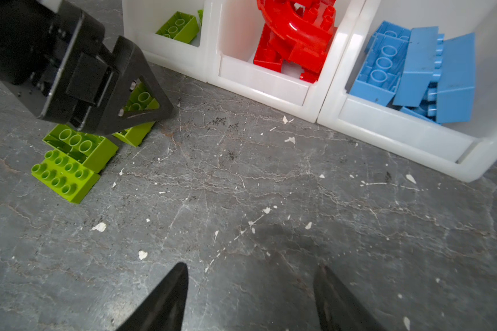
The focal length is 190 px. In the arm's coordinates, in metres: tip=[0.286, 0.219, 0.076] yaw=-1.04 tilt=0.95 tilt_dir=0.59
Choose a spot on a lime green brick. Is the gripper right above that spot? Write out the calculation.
Lime green brick: pixel (181, 29)
Going straight down, the gripper lands at: (257, 270)
Offset right in the image ≈ -0.093 m
Offset up in the image ≈ 0.261 m
Image right, in the arm's axes = (cos(yaw), sin(yaw)) = (cos(-1.04), sin(-1.04)) = (0.506, -0.862)
Image up, in the arm's axes = (-sin(yaw), cos(yaw)) = (0.862, 0.506)
Move = offset right · image right + offset up · image up = -0.093 · (0.506, -0.862) + 0.261 · (0.862, 0.506) = (0.178, 0.212) m
Goal = tip + move = (0.286, 0.219) + (0.178, 0.212) = (0.464, 0.431) m
Distance to move = √(0.178² + 0.212²) = 0.277 m
Lined up (within 0.02 m)? 0.277 ≥ 0.02, so no
